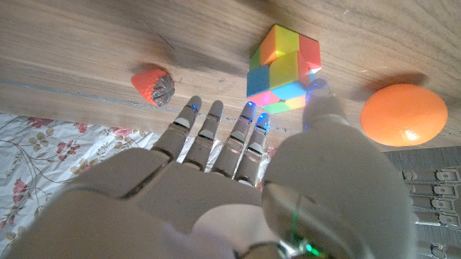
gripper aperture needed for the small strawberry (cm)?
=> About 4.1 cm.
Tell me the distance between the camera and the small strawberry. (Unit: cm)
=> Around 18.3 cm.
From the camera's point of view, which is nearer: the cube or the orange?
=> That's the cube.
